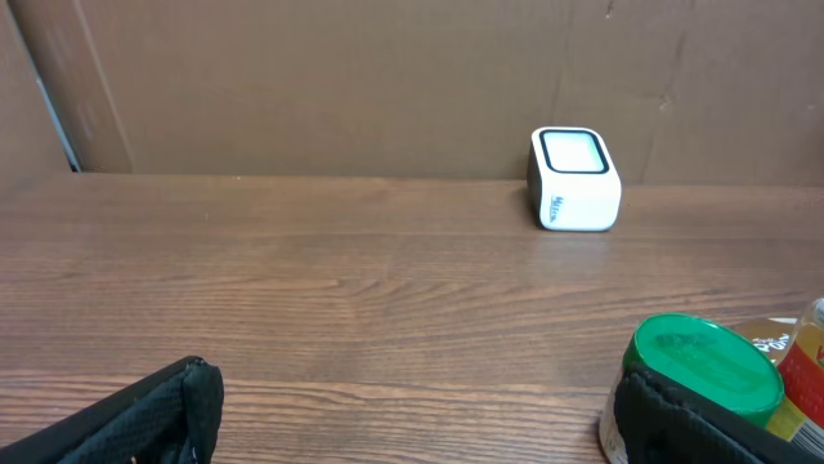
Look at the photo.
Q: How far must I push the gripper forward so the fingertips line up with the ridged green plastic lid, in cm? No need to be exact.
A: 10 centimeters
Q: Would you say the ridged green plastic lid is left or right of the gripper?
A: right
